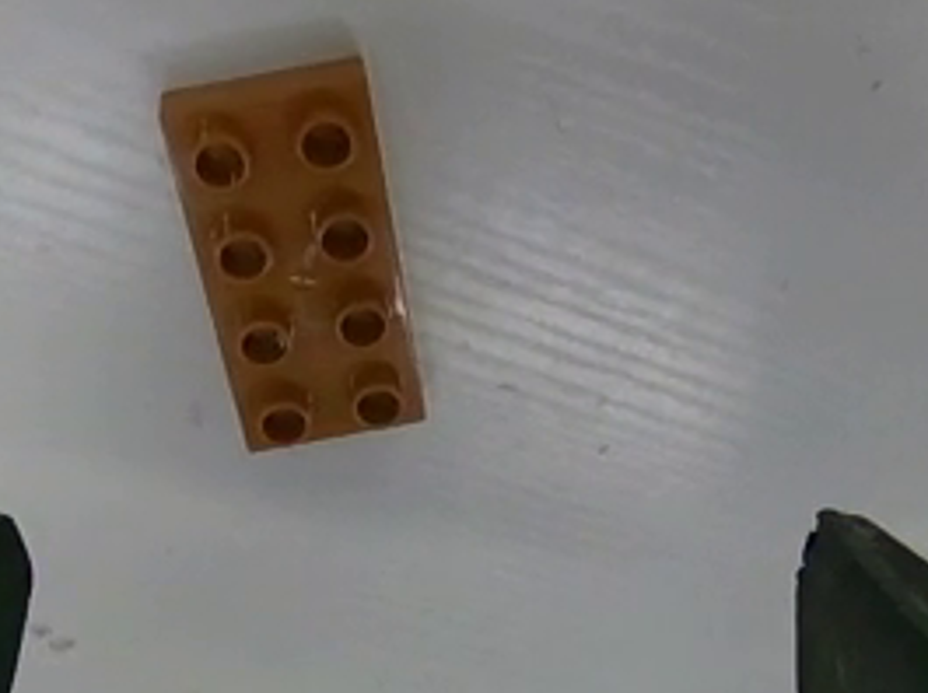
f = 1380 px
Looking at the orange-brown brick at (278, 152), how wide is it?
Around 3.0 cm across.
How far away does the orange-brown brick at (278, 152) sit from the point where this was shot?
Close to 20.6 cm.
